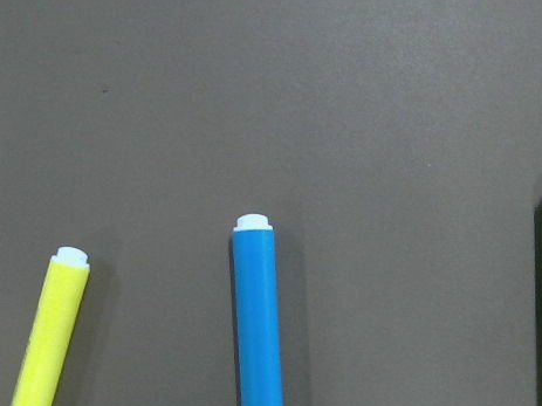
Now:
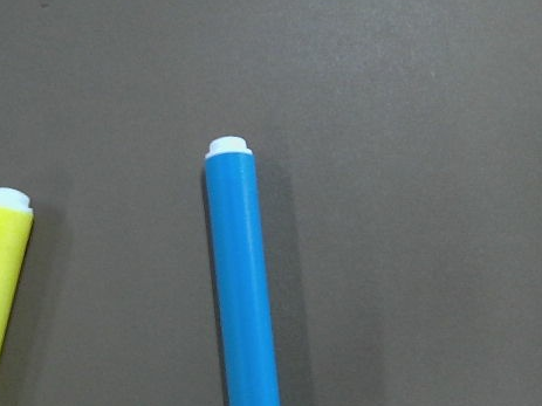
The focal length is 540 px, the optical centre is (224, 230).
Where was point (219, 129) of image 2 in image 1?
[246, 203]
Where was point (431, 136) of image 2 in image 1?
[424, 219]
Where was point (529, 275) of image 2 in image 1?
[499, 341]
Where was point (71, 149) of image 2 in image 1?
[122, 213]
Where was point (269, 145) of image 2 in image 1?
[287, 219]
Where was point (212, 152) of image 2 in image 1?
[239, 227]
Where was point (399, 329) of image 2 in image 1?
[387, 379]
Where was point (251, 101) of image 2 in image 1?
[273, 181]
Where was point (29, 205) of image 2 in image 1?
[87, 261]
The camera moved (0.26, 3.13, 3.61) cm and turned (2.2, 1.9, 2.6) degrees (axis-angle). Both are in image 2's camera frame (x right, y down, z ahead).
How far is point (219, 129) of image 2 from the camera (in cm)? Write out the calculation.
In image 1: (246, 203)
Lens distortion: small
Corrected for the turn = (246, 203) rotated by (-2.2, -1.9, -2.6) degrees = (227, 223)
Disparity in y = 223 − 129 = 94 px
Pixels from centre = 223 − 230 = -7 px
Depth = (focal length × move down − pixels from centre × move ahead) ÷ disparity = (540 × 3.13 − (-7) × 3.61) ÷ 94 = (1690.2 − (-25.27)) ÷ 94 = 1715.47 ÷ 94 = 18.2 cm
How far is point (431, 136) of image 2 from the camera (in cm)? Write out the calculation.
In image 1: (424, 219)
Lens distortion: small
Corrected for the turn = (424, 219) rotated by (-2.2, -1.9, -2.6) degrees = (404, 231)
Disparity in y = 231 − 136 = 95 px
Pixels from centre = 231 − 230 = 1 px
Depth = (focal length × move down − pixels from centre × move ahead) ÷ disparity = (540 × 3.13 − 1 × 3.61) ÷ 95 = (1690.2 − 3.61) ÷ 95 = 1686.59 ÷ 95 = 17.8 cm
